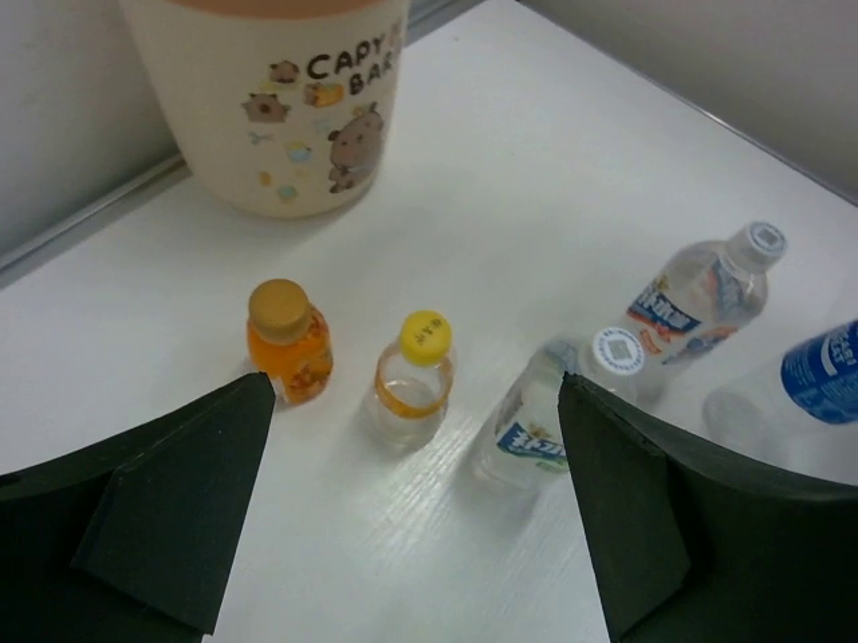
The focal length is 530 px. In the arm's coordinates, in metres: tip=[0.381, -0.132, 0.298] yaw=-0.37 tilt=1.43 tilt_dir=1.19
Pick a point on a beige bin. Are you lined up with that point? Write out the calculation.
Beige bin: pixel (275, 90)
Where the gripper would land if lowered vertically: (389, 550)
Offset right in the image ≈ -0.097 m
Offset up in the image ≈ 0.277 m
Image right, in the arm's axes = (cos(yaw), sin(yaw)) = (cos(-0.37), sin(-0.37)) = (0.932, -0.362)
Image up, in the arm's axes = (-sin(yaw), cos(yaw)) = (0.362, 0.932)
Move = offset right × image right + offset up × image up = -0.097 × (0.932, -0.362) + 0.277 × (0.362, 0.932) = (0.010, 0.293) m
New position = tip + move = (0.381, -0.132) + (0.010, 0.293) = (0.391, 0.161) m
Length of the move = √(0.010² + 0.293²) = 0.293 m
Lined up (within 0.02 m)? 0.293 ≥ 0.02, so no
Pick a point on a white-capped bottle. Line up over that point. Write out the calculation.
White-capped bottle: pixel (519, 452)
Where the gripper would land if lowered vertically: (389, 550)
Offset right in the image ≈ 0.083 m
Offset up in the image ≈ 0.051 m
Image right, in the arm's axes = (cos(yaw), sin(yaw)) = (cos(-0.37), sin(-0.37)) = (0.932, -0.362)
Image up, in the arm's axes = (-sin(yaw), cos(yaw)) = (0.362, 0.932)
Move = offset right × image right + offset up × image up = 0.083 × (0.932, -0.362) + 0.051 × (0.362, 0.932) = (0.096, 0.017) m
New position = tip + move = (0.381, -0.132) + (0.096, 0.017) = (0.477, -0.115) m
Length of the move = √(0.096² + 0.017²) = 0.097 m
Lined up before moving (within 0.02 m)? 0.097 ≥ 0.02, so no
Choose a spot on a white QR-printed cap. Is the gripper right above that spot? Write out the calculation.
White QR-printed cap: pixel (618, 351)
Where the gripper would land if lowered vertically: (389, 550)
Offset right in the image ≈ 0.113 m
Offset up in the image ≈ 0.070 m
Image right, in the arm's axes = (cos(yaw), sin(yaw)) = (cos(-0.37), sin(-0.37)) = (0.932, -0.362)
Image up, in the arm's axes = (-sin(yaw), cos(yaw)) = (0.362, 0.932)
Move = offset right × image right + offset up × image up = 0.113 × (0.932, -0.362) + 0.070 × (0.362, 0.932) = (0.131, 0.024) m
New position = tip + move = (0.381, -0.132) + (0.131, 0.024) = (0.512, -0.108) m
Length of the move = √(0.131² + 0.024²) = 0.133 m
Lined up (within 0.02 m)? 0.133 ≥ 0.02, so no
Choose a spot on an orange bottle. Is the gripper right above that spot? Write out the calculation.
Orange bottle: pixel (287, 328)
Where the gripper would land if lowered vertically: (389, 550)
Offset right in the image ≈ -0.075 m
Offset up in the image ≈ 0.119 m
Image right, in the arm's axes = (cos(yaw), sin(yaw)) = (cos(-0.37), sin(-0.37)) = (0.932, -0.362)
Image up, in the arm's axes = (-sin(yaw), cos(yaw)) = (0.362, 0.932)
Move = offset right × image right + offset up × image up = -0.075 × (0.932, -0.362) + 0.119 × (0.362, 0.932) = (-0.027, 0.138) m
New position = tip + move = (0.381, -0.132) + (-0.027, 0.138) = (0.354, 0.006) m
Length of the move = √((-0.027)² + 0.138²) = 0.141 m
Lined up (within 0.02 m)? 0.141 ≥ 0.02, so no
